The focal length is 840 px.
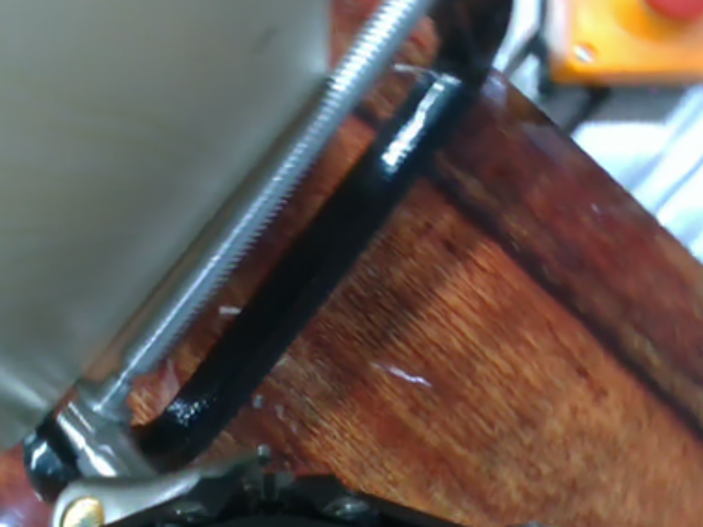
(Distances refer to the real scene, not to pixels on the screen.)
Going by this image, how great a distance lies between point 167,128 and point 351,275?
0.279m

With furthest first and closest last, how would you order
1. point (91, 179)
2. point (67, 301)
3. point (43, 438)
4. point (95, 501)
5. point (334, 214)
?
point (334, 214) > point (43, 438) > point (95, 501) > point (67, 301) > point (91, 179)

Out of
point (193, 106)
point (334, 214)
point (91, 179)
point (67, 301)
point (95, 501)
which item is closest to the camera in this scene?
point (91, 179)

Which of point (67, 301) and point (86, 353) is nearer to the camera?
point (67, 301)

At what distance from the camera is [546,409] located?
1.423 feet

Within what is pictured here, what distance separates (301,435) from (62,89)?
0.352m

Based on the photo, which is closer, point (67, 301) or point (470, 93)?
point (67, 301)

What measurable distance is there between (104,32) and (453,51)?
288 mm

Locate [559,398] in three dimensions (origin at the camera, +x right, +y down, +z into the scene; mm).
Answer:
(104, 68, 433)

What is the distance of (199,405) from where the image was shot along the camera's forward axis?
38.8 centimetres

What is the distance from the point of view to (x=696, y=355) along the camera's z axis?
434 mm

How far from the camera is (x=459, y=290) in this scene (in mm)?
430

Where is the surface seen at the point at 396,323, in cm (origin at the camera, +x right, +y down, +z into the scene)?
(2.3, 3.1, 43.0)

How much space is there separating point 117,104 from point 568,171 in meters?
0.341

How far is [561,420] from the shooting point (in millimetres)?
434

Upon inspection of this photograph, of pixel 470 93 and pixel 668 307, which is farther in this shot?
pixel 668 307

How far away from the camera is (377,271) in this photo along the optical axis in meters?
0.429

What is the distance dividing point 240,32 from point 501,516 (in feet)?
1.130

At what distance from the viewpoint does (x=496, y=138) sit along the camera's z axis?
1.398ft

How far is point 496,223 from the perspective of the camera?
428 mm

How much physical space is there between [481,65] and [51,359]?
0.243 meters

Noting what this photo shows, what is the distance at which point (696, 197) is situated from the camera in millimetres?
432

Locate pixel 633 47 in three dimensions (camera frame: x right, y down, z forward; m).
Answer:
(0.118, -0.091, 0.365)
